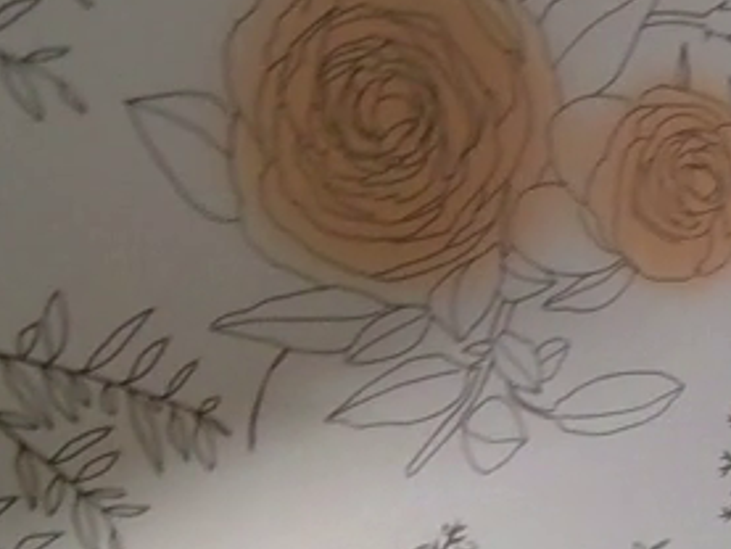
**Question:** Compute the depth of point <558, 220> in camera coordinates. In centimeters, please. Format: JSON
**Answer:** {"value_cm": 13.0}

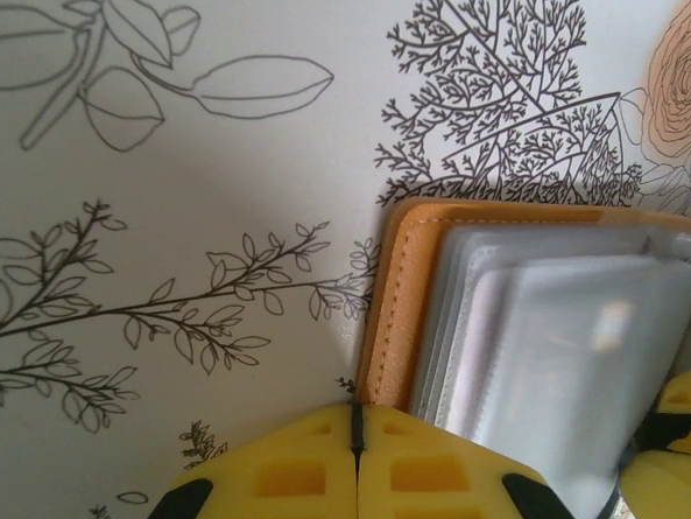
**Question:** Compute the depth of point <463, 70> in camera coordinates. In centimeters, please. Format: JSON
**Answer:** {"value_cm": 7.9}

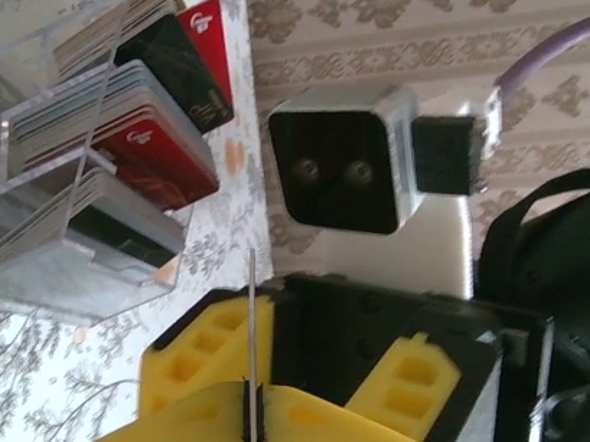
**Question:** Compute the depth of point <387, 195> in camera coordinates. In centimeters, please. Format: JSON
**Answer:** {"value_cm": 16.3}

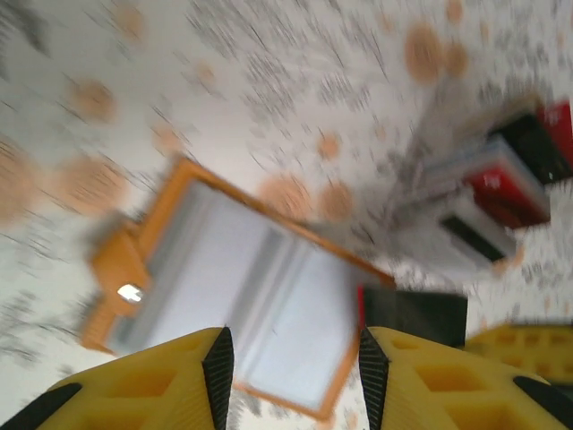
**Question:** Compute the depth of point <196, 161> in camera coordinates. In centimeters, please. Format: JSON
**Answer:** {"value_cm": 18.9}

